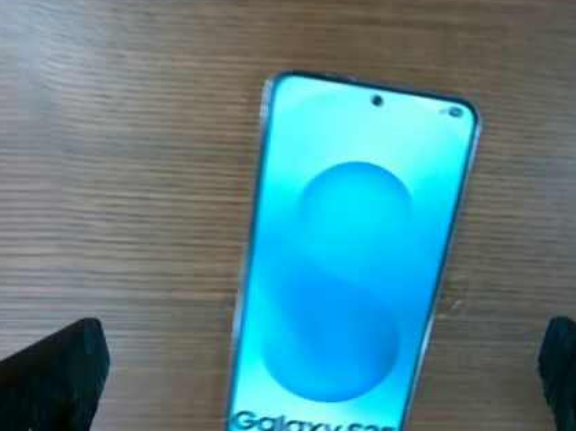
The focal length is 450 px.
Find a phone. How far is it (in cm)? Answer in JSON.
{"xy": [370, 143], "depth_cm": 15.2}
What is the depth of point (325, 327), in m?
0.167
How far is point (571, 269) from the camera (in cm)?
17.8
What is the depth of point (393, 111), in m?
0.150
